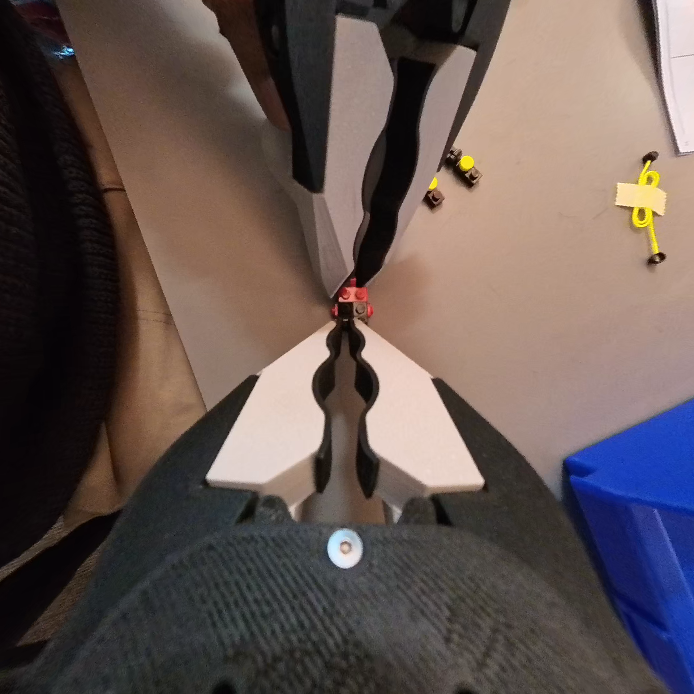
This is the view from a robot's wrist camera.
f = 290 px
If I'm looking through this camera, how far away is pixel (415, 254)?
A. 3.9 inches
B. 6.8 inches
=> B.
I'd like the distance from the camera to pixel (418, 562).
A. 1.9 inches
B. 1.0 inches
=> A.
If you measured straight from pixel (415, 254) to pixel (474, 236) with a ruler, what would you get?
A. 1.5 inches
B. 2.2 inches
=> A.
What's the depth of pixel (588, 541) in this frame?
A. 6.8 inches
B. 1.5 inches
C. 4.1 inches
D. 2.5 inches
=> A.
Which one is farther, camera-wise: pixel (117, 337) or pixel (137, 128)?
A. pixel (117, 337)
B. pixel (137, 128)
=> A.
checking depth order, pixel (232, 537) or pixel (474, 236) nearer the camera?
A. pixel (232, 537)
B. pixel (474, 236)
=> A.
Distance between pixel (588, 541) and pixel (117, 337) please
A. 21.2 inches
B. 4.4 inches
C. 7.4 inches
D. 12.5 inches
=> D.
